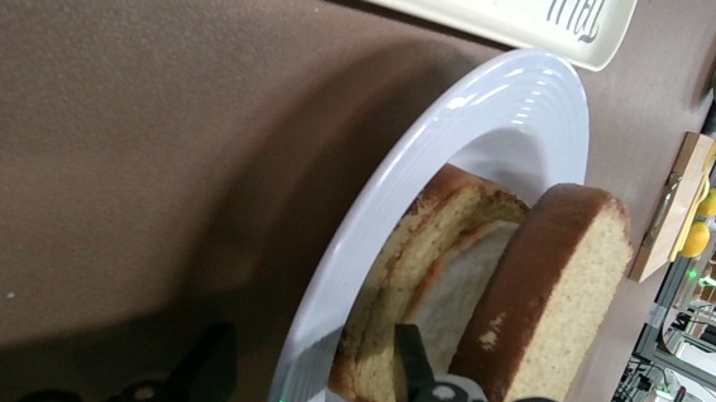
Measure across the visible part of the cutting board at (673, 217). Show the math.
Actual size ≈ 23.8 cm
Endpoints: (651, 274), (706, 136)
Apparent size = √((706 - 651)² + (274 - 136)²) = 149 px
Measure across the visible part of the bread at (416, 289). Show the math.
Actual size ≈ 9.8 cm
Endpoints: (348, 398), (485, 180)
Apparent size = √((485 - 348)² + (398 - 180)²) = 257 px
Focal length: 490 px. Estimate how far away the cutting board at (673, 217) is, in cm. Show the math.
Distance from the camera = focal length × actual size / apparent size = 490 × 23.8 / 149 = 78.3 cm
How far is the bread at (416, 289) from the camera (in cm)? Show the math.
Distance from the camera = focal length × actual size / apparent size = 490 × 9.8 / 257 = 18.7 cm
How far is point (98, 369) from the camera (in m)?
0.125
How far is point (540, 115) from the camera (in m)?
0.200
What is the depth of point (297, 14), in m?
0.134
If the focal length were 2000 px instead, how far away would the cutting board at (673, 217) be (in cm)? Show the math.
Distance from the camera = focal length × actual size / apparent size = 2000 × 23.8 / 149 = 319.5 cm
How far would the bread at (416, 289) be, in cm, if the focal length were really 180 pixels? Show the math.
Distance from the camera = focal length × actual size / apparent size = 180 × 9.8 / 257 = 6.9 cm
